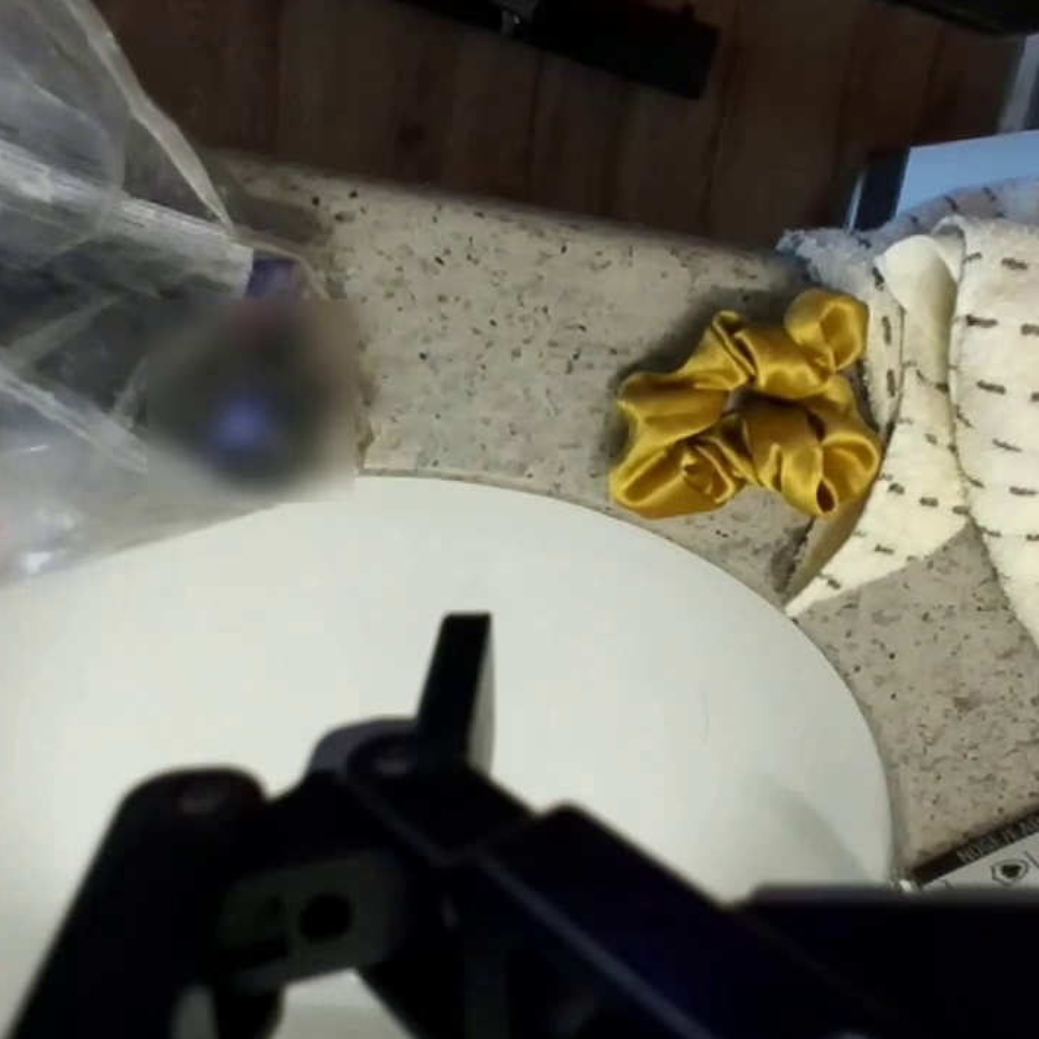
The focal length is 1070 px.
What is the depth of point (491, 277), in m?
0.370
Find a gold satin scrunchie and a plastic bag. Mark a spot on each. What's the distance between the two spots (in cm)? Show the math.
Gold satin scrunchie: at (795, 441), depth ≈ 36.3 cm
Plastic bag: at (32, 371), depth ≈ 22.1 cm
Gap in the image plane ≈ 18.5 cm
Depth gap = 36.3 − 22.1 = 14.2 cm
Distance = √(gap in the image plane² + depth gap²) = √(18.5² + 14.2²) = 23.3 cm
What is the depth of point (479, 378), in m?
0.378
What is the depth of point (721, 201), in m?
1.229
